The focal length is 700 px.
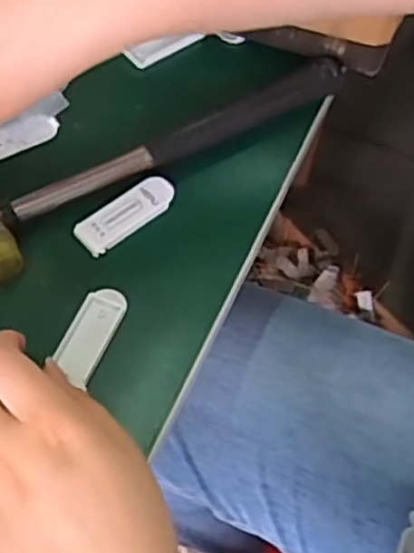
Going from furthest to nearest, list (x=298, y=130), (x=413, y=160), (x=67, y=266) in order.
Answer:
(x=413, y=160) → (x=298, y=130) → (x=67, y=266)

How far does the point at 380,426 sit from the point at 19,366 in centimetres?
26.4

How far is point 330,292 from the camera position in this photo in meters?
1.156

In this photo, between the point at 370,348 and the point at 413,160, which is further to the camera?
the point at 413,160

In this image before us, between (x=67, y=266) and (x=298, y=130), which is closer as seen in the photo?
(x=67, y=266)

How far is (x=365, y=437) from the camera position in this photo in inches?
17.87

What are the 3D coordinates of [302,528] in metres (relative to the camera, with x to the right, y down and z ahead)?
(0.061, 0.167, 0.473)

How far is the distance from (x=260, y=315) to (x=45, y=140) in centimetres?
17.9

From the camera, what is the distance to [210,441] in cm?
45.0

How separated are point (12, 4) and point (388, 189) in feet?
4.160

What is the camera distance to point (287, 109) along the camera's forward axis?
415 mm

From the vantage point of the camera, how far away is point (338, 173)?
144.4 cm

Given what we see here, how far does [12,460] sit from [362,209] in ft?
4.158

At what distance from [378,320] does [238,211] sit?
774mm

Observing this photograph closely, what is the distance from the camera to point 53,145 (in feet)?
1.318

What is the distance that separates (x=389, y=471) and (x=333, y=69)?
249 mm

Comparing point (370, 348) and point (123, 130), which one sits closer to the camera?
point (123, 130)

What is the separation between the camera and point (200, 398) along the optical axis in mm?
441

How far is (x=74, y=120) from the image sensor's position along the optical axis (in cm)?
40.1

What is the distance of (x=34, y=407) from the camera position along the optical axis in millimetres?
267

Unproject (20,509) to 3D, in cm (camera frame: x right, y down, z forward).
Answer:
(-7.0, 8.8, 25.7)

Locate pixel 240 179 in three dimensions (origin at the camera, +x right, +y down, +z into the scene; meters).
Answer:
(0.019, -0.059, 0.426)

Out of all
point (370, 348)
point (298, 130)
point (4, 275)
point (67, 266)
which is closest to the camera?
point (4, 275)
